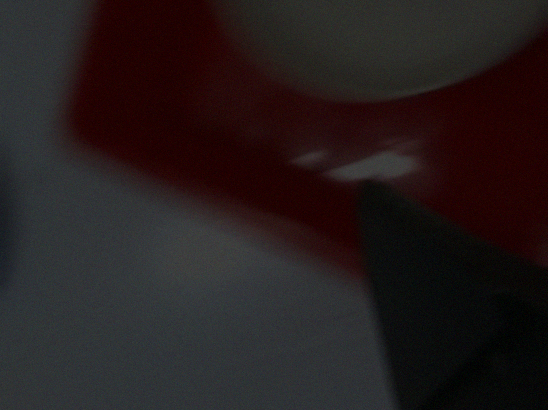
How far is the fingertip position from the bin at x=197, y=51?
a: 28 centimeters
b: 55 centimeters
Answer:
a
